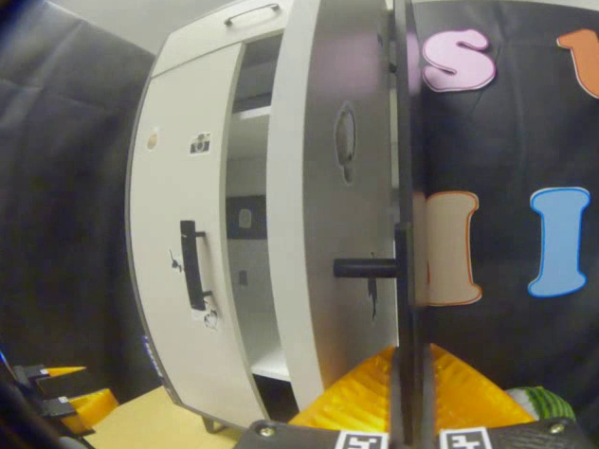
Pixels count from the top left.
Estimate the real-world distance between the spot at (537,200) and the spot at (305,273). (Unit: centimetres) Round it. roughly 65 cm
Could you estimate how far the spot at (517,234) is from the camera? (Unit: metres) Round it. roughly 0.54 m
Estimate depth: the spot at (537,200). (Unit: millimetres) roughly 506 mm
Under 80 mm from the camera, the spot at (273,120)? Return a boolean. false
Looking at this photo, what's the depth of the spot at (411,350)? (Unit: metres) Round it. roughly 0.11 m
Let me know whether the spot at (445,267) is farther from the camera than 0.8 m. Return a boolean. false
